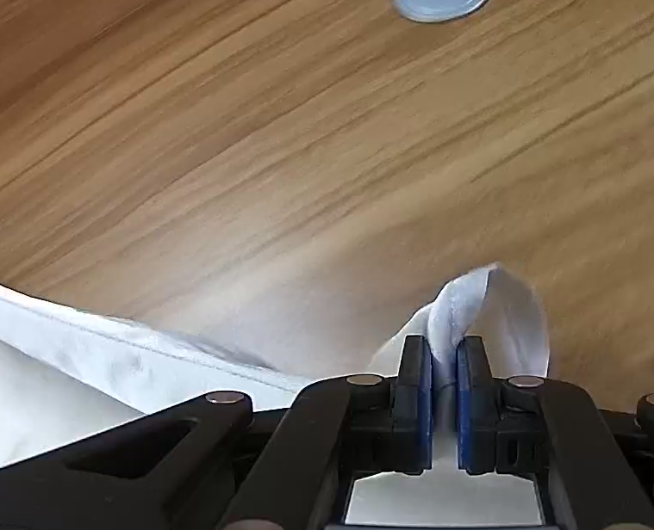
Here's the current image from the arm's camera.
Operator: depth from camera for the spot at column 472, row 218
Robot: ~11.1 inches.
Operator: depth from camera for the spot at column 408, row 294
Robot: ~11.0 inches.
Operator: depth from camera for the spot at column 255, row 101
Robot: ~14.3 inches.
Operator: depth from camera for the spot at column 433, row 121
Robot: ~12.2 inches.
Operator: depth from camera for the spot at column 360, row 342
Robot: ~11.0 inches.
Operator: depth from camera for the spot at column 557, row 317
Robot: ~9.8 inches.
